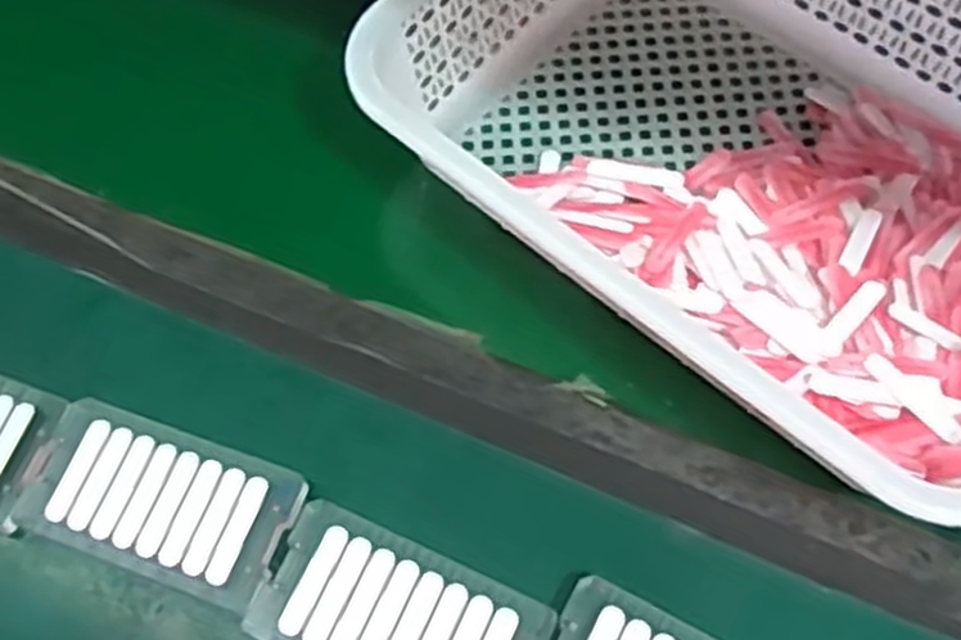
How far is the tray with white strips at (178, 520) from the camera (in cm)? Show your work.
Opposite edges: (47, 446), (281, 538)
Physical span ≈ 11.6 cm
Apparent span = √((281 - 47)² + (538 - 446)²) = 251 px
Focal length ≈ 990 px
Distance = focal length · physical span / apparent span = 990 · 11.6 / 251 = 45.8 cm
